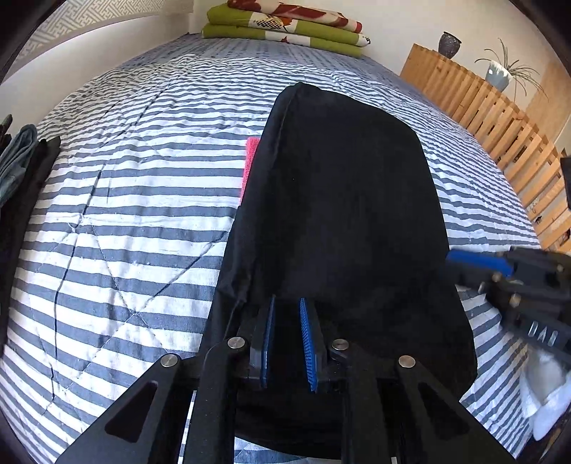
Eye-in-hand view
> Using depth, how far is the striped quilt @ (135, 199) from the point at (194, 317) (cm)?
10.6 centimeters.
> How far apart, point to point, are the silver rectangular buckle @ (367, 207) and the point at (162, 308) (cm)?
I can't spot any silver rectangular buckle.
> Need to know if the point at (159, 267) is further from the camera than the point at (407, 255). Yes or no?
No.
